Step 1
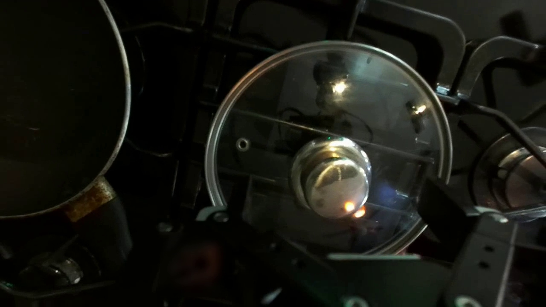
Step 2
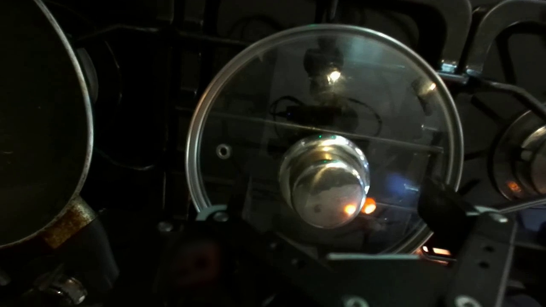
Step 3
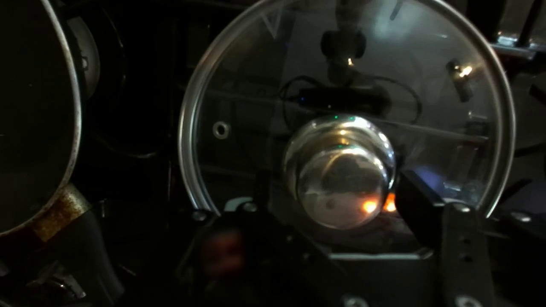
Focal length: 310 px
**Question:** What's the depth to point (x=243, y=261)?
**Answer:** About 118 mm.

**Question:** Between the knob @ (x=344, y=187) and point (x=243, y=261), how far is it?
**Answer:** Approximately 64 mm.

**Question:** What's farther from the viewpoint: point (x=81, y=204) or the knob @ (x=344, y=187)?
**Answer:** That's point (x=81, y=204).

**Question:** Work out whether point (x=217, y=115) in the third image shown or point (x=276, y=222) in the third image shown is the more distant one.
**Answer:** Point (x=217, y=115) in the third image shown is deeper.

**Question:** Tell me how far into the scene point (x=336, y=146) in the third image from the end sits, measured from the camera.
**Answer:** Maybe 220 mm.

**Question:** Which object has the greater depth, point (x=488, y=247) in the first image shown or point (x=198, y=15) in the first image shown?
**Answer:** Farther: point (x=198, y=15) in the first image shown

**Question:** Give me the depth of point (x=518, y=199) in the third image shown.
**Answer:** About 302 mm.

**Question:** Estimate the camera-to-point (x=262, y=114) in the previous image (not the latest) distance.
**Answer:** 219 mm from the camera.

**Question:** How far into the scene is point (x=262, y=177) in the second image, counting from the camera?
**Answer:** It's roughly 235 mm from the lens.

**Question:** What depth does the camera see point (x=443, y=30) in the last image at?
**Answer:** 163 mm from the camera.

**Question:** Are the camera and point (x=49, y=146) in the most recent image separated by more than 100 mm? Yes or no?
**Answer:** yes

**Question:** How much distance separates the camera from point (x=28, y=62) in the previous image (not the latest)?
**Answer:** 213 mm or so.

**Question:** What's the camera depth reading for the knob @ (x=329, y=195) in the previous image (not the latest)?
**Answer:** Somewhere near 179 mm.

